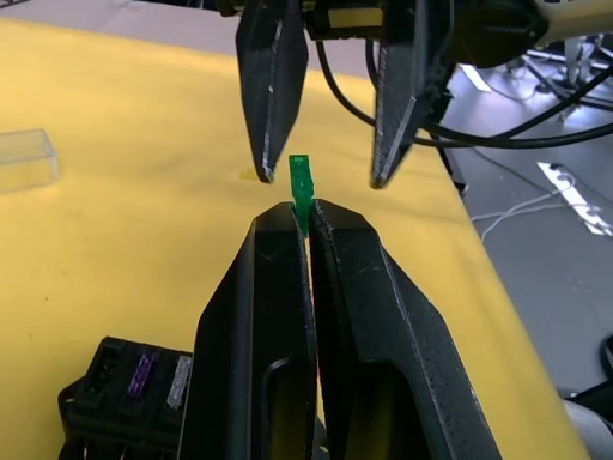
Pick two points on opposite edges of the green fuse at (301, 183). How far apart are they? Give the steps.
Actual size ≈ 1.7 cm
Opposite edges: (298, 155), (307, 235)
Size in the image = √((307 − 298)² + (235 − 155)²) = 81 px
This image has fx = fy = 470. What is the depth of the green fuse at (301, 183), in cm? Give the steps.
Depth = focal length × actual size / size in the image = 470 × 1.7 / 81 = 9.9 cm
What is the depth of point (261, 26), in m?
0.124
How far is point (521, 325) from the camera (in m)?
0.273
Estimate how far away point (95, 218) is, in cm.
28.1
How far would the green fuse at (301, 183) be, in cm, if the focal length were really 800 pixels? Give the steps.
Depth = focal length × actual size / size in the image = 800 × 1.7 / 81 = 16.8 cm
